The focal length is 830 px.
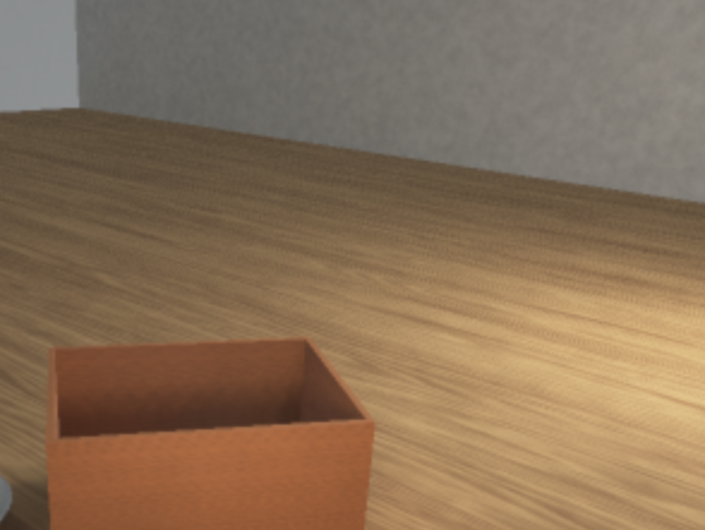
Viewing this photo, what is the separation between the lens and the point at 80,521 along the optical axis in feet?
3.098

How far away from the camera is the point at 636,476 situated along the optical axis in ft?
4.676

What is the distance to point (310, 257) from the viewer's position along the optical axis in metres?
2.604

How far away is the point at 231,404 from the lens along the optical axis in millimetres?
1286

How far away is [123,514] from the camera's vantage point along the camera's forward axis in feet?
3.149

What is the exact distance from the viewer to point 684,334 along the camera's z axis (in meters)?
2.163

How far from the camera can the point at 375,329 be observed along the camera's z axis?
2.016 m

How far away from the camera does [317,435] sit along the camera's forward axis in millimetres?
1015

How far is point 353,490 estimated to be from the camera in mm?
1055
